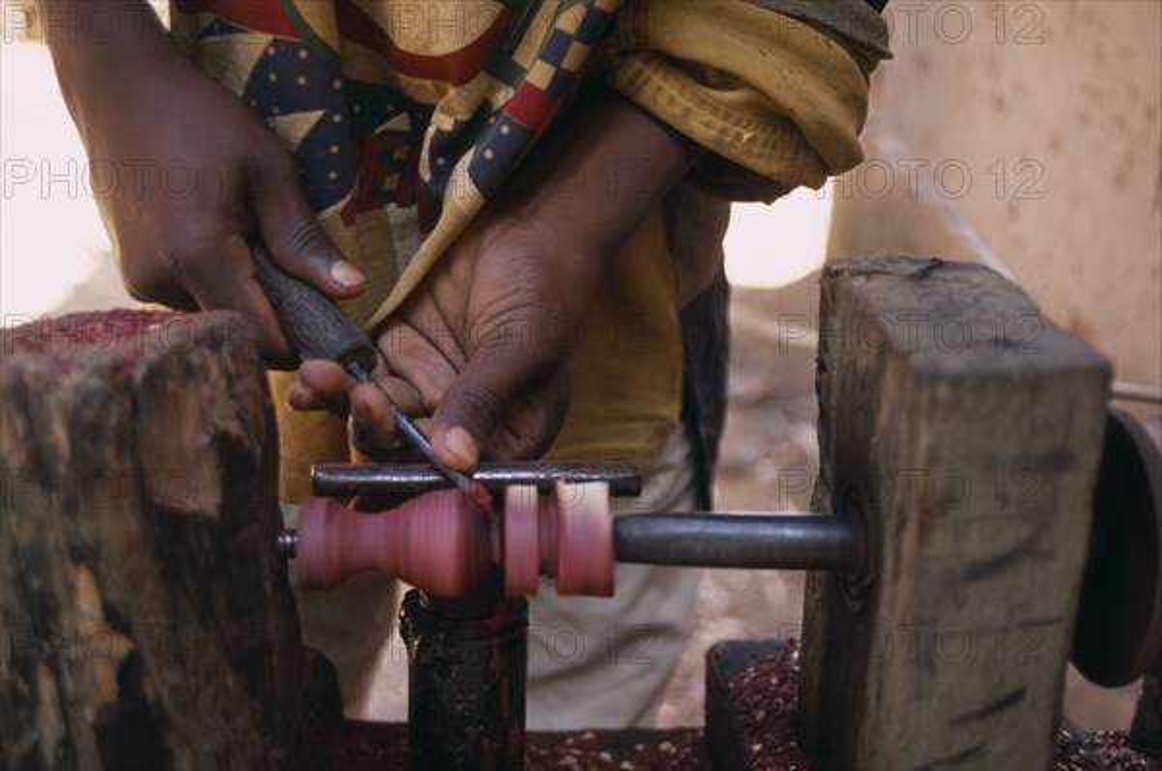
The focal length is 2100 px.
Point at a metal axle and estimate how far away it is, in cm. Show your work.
Pixel: (725, 541)
Edges: (277, 541), (858, 541)
Span in the image = 858 - 277 = 581 px
Physical span ~ 28.0 cm
Distance = focal length * physical span / span in the image = 2100 * 28.0 / 581 = 101.2 cm
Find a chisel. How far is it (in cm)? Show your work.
Pixel: (334, 343)
Edges: (250, 245), (471, 491)
Span in the image = sqrt((471 - 250)**2 + (491 - 245)**2) = 331 px
Physical span ~ 19.2 cm
Distance = focal length * physical span / span in the image = 2100 * 19.2 / 331 = 121.8 cm
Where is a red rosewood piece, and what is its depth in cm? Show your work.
Pixel: (465, 541)
Edges: (299, 545), (612, 537)
Span in the image = sqrt((612 - 299)**2 + (545 - 537)**2) = 313 px
Physical span ~ 14.9 cm
Distance = focal length * physical span / span in the image = 2100 * 14.9 / 313 = 100.0 cm
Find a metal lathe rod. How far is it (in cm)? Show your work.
Pixel: (487, 473)
Edges: (312, 481), (638, 473)
Span in the image = sqrt((638 - 312)**2 + (481 - 473)**2) = 326 px
Physical span ~ 16.5 cm
Distance = focal length * physical span / span in the image = 2100 * 16.5 / 326 = 106.3 cm
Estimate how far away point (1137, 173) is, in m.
1.755
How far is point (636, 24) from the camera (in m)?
1.251
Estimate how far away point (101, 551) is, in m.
0.951
